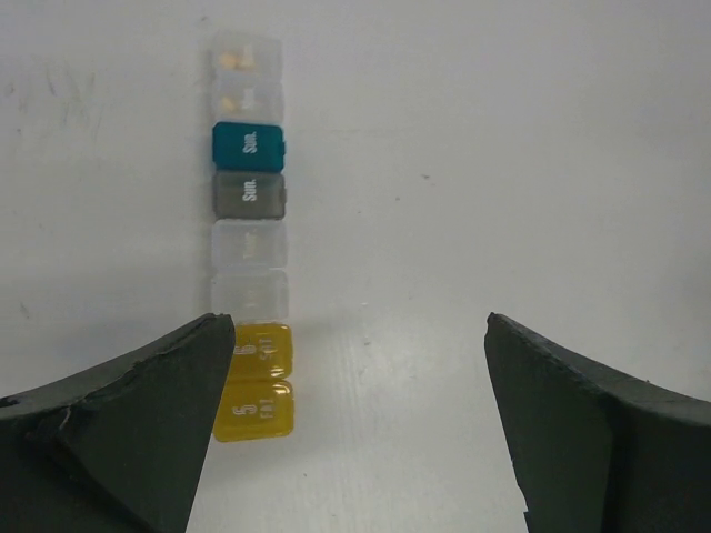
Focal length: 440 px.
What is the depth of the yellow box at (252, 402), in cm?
22.0
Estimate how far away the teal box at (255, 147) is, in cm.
24.1
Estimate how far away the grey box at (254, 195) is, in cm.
23.8
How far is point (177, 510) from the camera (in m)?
0.109
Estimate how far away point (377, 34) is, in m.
0.311
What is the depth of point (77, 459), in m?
0.070
